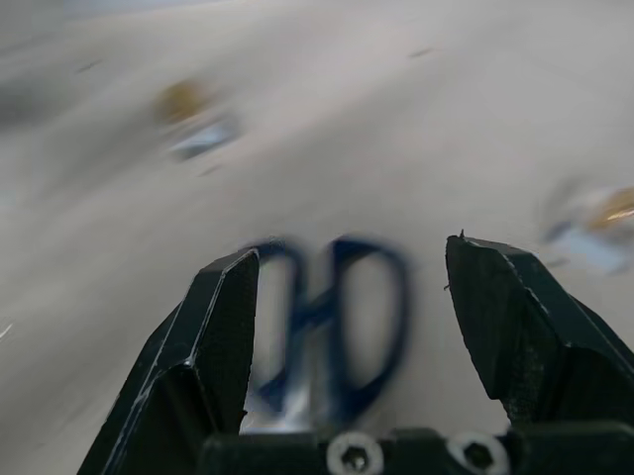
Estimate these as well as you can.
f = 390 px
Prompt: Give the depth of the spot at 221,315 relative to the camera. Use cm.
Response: 7.2 centimetres.

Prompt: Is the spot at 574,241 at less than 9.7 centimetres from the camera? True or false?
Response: False.

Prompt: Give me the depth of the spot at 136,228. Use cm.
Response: 19.5 centimetres.

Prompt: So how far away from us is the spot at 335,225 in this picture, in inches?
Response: 7.4 inches.

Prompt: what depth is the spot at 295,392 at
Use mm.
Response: 148 millimetres.

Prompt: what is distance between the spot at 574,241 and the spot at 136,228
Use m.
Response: 0.208 metres.

